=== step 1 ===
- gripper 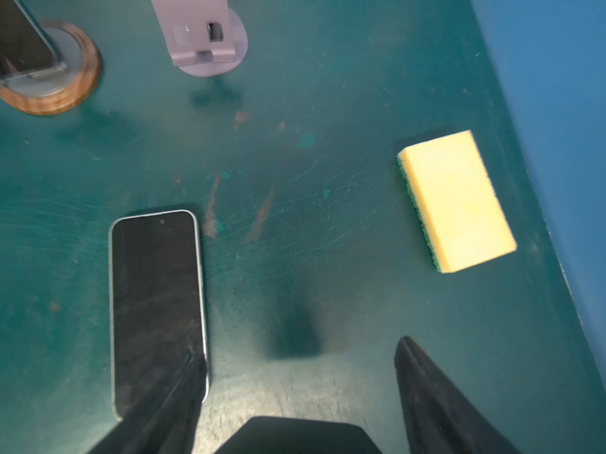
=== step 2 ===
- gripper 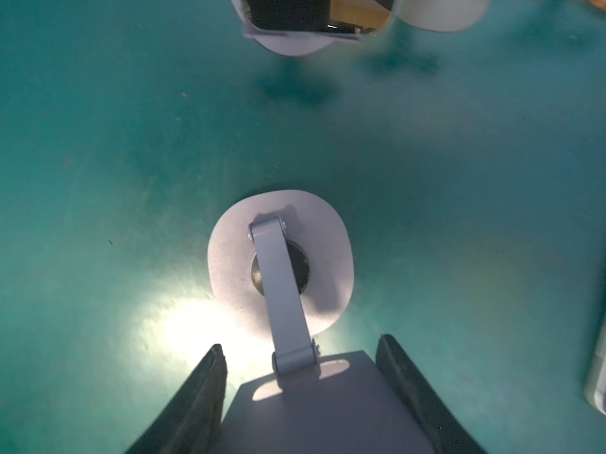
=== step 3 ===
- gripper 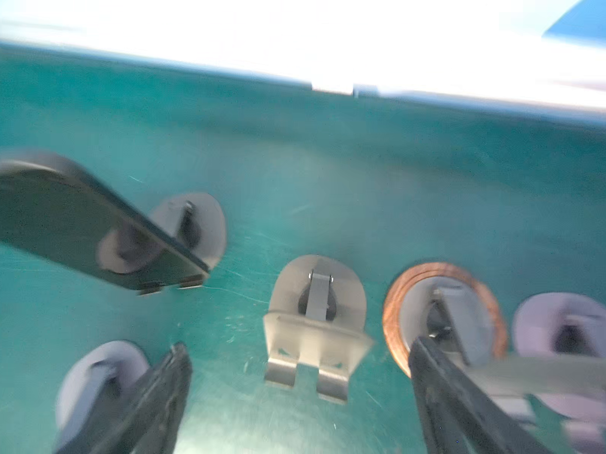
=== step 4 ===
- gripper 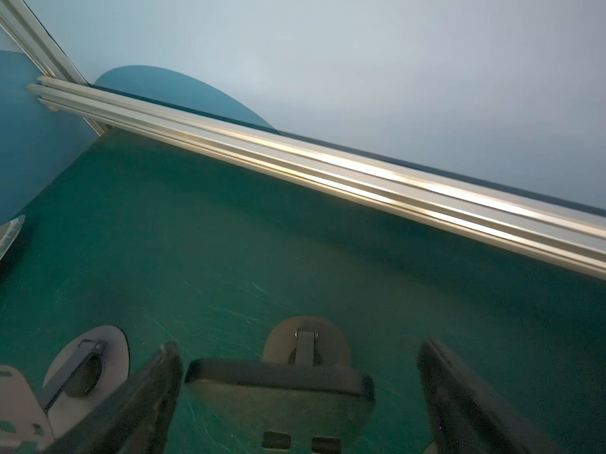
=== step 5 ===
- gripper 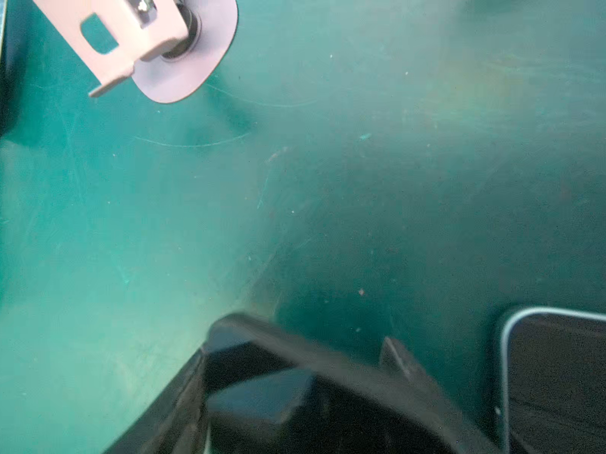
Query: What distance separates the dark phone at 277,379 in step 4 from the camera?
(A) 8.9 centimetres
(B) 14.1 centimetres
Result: A
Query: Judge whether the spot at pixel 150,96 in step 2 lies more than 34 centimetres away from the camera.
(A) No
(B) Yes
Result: A
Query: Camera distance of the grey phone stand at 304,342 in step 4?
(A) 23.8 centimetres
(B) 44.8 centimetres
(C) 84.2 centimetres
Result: A
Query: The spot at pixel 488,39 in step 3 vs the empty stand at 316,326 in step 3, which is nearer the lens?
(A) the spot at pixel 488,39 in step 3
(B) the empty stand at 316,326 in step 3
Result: B
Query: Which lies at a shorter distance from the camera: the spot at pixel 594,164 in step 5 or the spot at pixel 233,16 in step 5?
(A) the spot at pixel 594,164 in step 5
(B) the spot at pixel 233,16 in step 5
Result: A
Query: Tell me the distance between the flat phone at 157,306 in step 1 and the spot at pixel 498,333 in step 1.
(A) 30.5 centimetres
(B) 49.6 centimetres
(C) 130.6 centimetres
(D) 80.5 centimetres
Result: A
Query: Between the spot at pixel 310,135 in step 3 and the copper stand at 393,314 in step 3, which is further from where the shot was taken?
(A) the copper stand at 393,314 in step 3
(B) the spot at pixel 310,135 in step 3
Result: B
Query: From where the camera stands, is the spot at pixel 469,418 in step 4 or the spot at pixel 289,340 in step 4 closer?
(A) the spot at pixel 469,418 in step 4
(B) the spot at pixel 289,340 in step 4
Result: A
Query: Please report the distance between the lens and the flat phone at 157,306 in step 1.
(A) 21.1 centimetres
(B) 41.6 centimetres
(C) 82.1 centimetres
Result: A
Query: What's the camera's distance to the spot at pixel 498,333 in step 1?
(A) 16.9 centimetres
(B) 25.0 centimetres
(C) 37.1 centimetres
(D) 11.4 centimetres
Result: B
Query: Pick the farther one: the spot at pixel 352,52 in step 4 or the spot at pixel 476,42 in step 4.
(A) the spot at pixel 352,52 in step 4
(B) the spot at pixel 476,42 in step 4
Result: A
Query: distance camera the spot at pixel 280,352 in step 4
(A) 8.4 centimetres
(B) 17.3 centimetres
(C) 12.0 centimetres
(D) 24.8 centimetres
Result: D
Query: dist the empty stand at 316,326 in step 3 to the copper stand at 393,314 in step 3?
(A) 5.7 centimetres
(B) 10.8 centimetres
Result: B
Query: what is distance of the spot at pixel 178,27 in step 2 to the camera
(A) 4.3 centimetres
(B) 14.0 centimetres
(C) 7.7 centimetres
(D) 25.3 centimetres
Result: B
